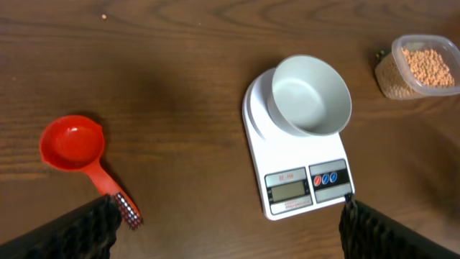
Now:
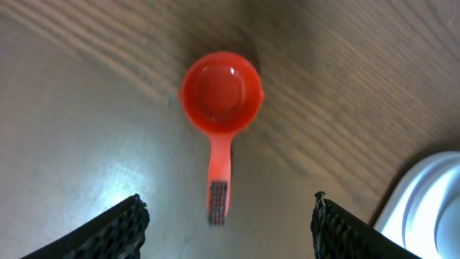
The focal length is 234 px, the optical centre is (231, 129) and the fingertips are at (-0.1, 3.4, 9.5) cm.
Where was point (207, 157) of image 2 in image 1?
[90, 182]
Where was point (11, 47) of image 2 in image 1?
out of view
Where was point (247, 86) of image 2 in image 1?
[91, 130]
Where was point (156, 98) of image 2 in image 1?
[39, 177]
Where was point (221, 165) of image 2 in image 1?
[104, 183]
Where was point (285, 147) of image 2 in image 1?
[150, 147]
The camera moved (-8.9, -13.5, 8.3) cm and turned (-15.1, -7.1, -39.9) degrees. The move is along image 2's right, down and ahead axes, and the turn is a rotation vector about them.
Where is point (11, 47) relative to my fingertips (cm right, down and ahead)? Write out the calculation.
Same point in image 1: out of view, so can't triangulate
Depth ≈ 17.9 cm
Right of the camera ≈ -17.1 cm
Down from the camera ≈ -6.3 cm
From the fingertips = (right, down, depth) - fingertips = (-17.1, -6.3, 17.9) - (-0.1, 3.4, 9.5) = (-17.0, -9.7, 8.4) cm
Is that point where the fingertips would close? no
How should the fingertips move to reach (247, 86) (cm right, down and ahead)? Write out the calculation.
Same point in image 1: (91, 130)
Lens distortion: small
With the camera's turn undone = (91, 130) rotated by (15.1, 7.1, 39.9) degrees = (169, -11)
Shift in y = -11 - 86 = -97 px
Pixels from centre = -11 - 129 = -140 px
Depth = (focal length * move down - pixels from centre * move ahead) / shift = (234 * (-13.5) - (-140) * 8.3) / (-97) = (-3159 - (-1162)) / (-97) = -1997 / (-97) = 20.6 cm
Right of the camera = (x - centre x) * depth / focal length = (247 - 231) * 20.6 / 234 = 1.4 cm
Down from the camera = (y - centre y) * depth / focal length = (86 - 129) * 20.6 / 234 = -3.8 cm
From the fingertips = (right, down, depth) - fingertips = (1.4, -3.8, 20.6) - (-0.1, 3.4, 9.5) = (1.5, -7.2, 11.1) cm
Is that point where the fingertips would close? no
